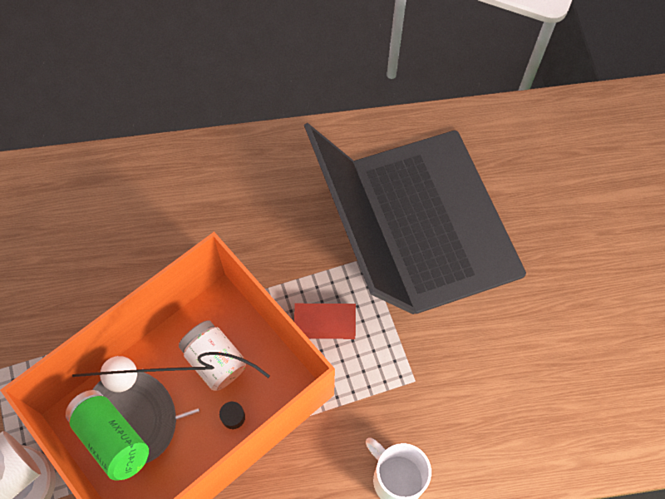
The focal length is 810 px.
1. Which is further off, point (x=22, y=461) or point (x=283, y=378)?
point (x=283, y=378)
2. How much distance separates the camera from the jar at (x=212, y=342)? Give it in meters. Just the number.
1.30
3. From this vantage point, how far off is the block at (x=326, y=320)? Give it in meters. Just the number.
1.39
